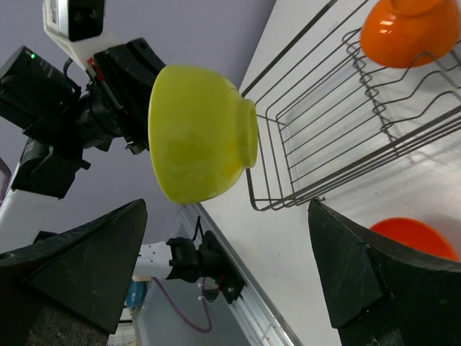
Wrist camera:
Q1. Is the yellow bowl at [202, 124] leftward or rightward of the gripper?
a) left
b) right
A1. a

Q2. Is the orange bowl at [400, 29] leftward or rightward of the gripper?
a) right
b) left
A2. a

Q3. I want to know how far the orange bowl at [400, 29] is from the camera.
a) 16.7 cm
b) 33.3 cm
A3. b

